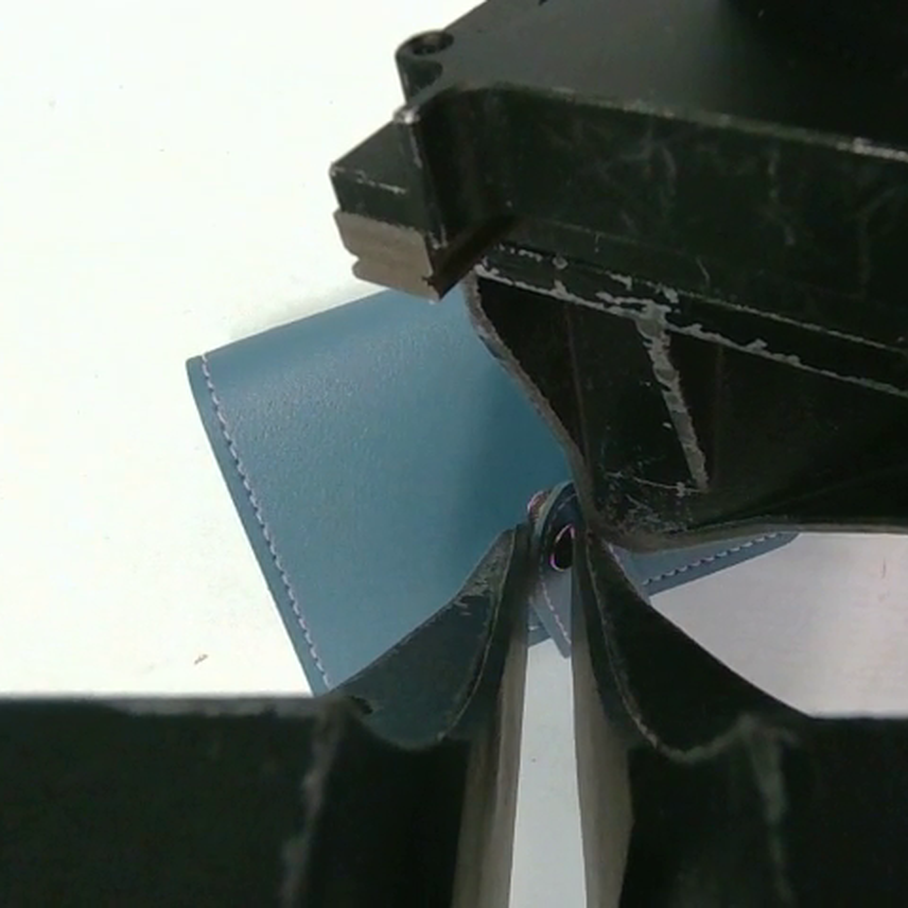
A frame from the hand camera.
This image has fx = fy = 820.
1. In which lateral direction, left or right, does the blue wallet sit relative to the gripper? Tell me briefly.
Relative to the gripper, the blue wallet is on the left.
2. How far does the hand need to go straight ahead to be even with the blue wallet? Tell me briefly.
The approach-axis offset between the TCP and the blue wallet is 9mm.
